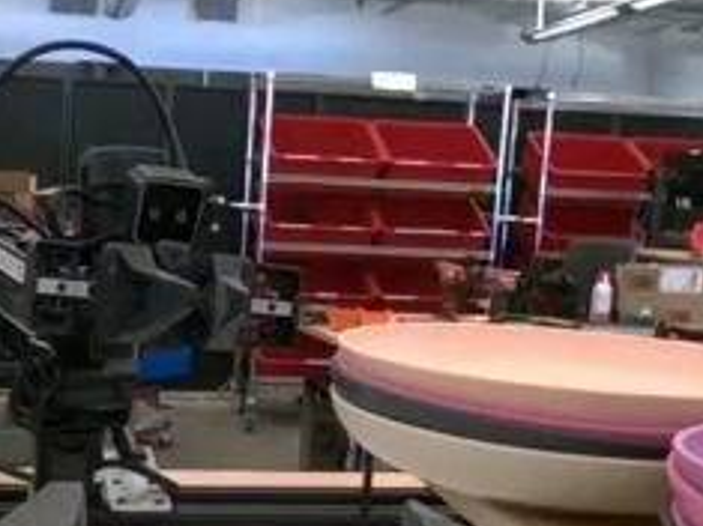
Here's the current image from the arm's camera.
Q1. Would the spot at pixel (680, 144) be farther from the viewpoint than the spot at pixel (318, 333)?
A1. Yes

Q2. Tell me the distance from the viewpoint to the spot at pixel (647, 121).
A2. 15.4 feet

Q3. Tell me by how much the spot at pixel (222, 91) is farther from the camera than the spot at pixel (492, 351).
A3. 12.1 feet

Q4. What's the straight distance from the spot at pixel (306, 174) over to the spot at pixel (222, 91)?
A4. 1.7 feet

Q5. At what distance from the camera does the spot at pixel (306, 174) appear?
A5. 13.1 feet

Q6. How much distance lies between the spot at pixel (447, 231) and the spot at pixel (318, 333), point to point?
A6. 4.4 feet

